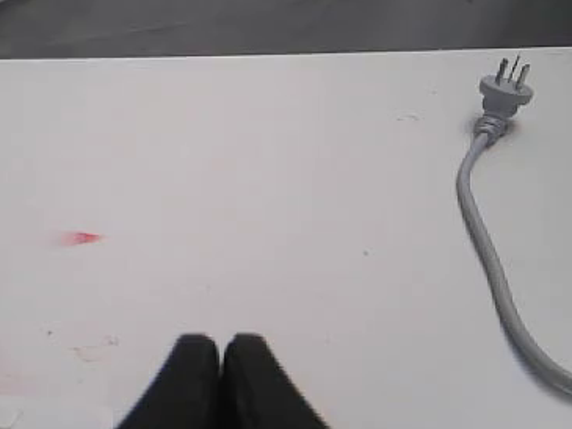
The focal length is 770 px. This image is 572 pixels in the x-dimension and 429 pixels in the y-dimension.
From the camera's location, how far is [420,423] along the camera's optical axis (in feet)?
1.088

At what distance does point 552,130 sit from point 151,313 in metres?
0.303

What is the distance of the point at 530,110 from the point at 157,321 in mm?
320

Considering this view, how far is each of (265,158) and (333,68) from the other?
0.159 meters

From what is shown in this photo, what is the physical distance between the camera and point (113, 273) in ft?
1.406

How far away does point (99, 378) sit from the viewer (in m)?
0.360

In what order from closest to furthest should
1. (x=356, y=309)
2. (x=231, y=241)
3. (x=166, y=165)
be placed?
(x=356, y=309) → (x=231, y=241) → (x=166, y=165)

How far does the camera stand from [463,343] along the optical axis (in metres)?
0.371

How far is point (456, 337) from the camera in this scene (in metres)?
0.374

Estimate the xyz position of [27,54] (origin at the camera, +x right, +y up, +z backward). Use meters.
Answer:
(-0.443, 0.276, -1.292)

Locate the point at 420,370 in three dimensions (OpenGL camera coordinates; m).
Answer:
(0.060, -0.070, -0.358)

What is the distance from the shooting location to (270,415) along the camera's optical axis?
90 millimetres

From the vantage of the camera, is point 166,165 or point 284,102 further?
point 284,102

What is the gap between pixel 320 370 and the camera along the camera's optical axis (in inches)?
14.16

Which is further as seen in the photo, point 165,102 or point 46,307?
point 165,102

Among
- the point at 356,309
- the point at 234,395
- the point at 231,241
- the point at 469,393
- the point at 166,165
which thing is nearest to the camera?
the point at 234,395

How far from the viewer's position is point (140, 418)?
8.8 centimetres

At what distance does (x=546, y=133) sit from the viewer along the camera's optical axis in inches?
21.05

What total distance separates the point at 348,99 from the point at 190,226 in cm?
19.7

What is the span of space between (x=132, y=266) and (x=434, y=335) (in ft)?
0.556

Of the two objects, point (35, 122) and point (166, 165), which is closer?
point (166, 165)

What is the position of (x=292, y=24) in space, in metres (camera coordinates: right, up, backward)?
(0.009, 0.300, -1.225)

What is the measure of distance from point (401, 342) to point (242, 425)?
293mm
